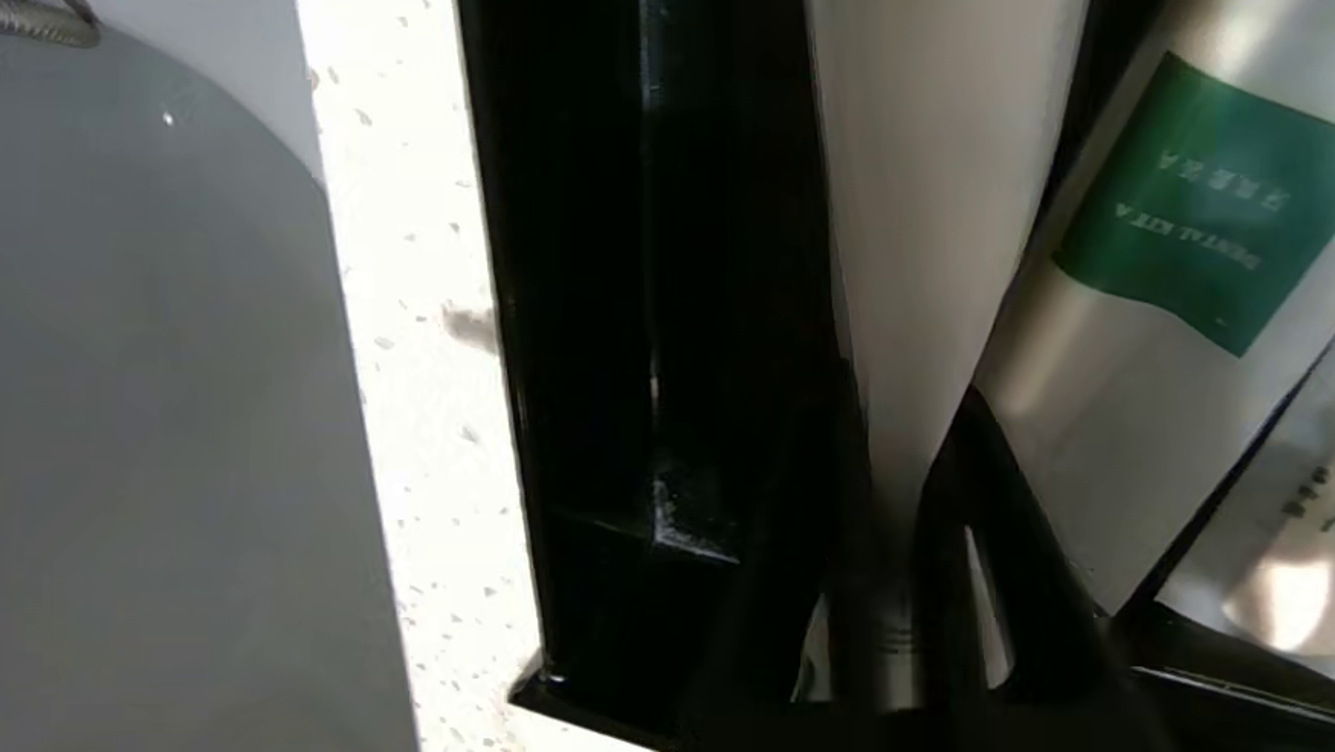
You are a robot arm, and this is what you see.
- open gripper how much for the green-banded packet at (1221, 207)? (in inches)
= 1
